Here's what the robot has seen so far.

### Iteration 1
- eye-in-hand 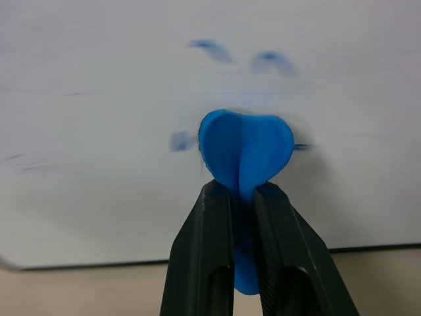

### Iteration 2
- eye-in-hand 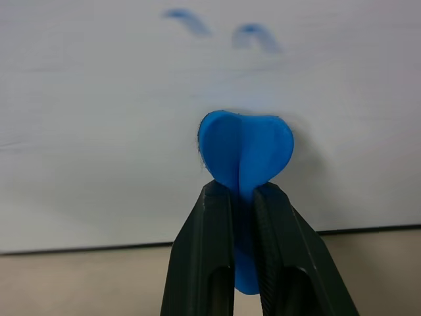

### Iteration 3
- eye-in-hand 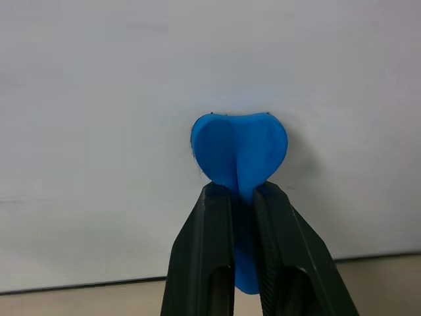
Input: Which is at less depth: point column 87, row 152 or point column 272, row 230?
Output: point column 272, row 230
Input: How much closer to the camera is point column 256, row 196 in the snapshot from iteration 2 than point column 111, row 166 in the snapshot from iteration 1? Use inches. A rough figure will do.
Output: 1 in
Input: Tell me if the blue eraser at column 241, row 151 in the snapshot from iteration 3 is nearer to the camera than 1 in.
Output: nope
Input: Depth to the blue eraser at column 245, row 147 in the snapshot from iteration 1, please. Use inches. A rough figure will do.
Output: 3 in
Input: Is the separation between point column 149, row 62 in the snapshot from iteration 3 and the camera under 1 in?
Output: nope
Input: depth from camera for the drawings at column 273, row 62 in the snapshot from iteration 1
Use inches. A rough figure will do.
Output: 3 in
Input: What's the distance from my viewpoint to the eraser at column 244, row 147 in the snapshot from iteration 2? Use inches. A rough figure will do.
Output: 3 in
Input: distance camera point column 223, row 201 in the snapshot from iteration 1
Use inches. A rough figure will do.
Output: 3 in
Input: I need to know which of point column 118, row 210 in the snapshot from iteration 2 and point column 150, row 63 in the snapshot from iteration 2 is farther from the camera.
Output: point column 118, row 210 in the snapshot from iteration 2
